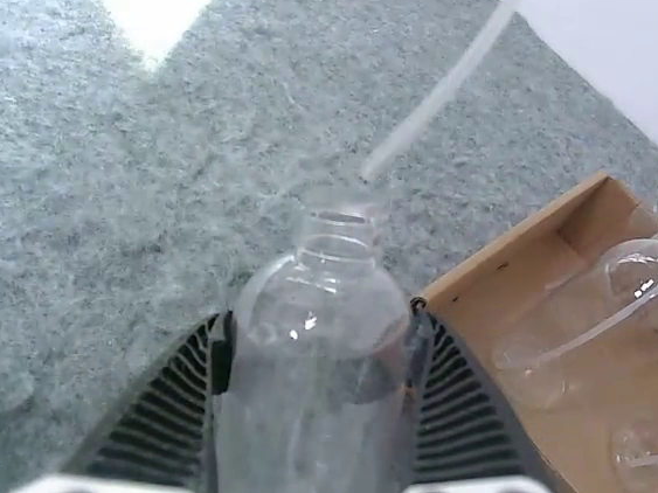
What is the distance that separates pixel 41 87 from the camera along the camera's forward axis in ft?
0.87

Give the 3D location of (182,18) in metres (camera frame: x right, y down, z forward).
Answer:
(-0.087, -0.137, 0.318)

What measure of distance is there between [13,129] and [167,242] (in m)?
0.09

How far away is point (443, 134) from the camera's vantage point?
32.7cm

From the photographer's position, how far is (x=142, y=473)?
3.18 inches

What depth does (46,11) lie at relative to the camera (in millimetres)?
292

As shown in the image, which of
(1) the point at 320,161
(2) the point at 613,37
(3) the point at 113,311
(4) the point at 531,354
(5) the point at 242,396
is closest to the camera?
(5) the point at 242,396

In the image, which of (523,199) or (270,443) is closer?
(270,443)

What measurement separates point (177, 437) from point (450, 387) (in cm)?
5.0

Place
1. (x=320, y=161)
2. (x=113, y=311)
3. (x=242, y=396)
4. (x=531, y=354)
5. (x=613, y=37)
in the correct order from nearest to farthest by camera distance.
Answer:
(x=242, y=396)
(x=113, y=311)
(x=531, y=354)
(x=320, y=161)
(x=613, y=37)

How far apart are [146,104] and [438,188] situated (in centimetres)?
16.4

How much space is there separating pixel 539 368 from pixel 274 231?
5.64 inches

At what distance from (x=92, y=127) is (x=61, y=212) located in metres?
0.05

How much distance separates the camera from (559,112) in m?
0.38

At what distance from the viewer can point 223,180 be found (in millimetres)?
261

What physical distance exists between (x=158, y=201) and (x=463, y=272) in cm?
14.1

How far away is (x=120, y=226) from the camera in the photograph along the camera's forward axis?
0.23 m

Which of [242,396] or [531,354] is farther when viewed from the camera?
[531,354]

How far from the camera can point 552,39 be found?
424mm

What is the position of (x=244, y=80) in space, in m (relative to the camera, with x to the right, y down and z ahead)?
(-0.048, -0.096, 0.303)

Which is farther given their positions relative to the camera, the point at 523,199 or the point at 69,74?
the point at 523,199

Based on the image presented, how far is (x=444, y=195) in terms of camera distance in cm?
29.7

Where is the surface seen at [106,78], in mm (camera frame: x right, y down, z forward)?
(-115, -87, 278)
